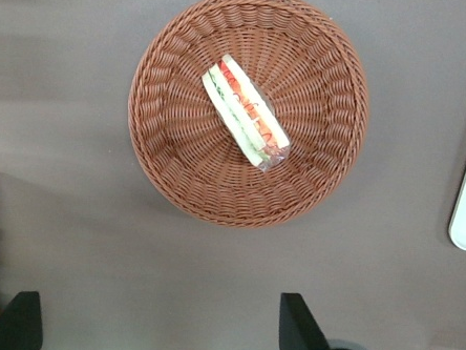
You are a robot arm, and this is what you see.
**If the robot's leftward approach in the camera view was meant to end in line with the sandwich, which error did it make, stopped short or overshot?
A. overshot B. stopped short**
A.

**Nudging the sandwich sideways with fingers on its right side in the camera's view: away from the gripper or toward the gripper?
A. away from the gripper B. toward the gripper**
B.

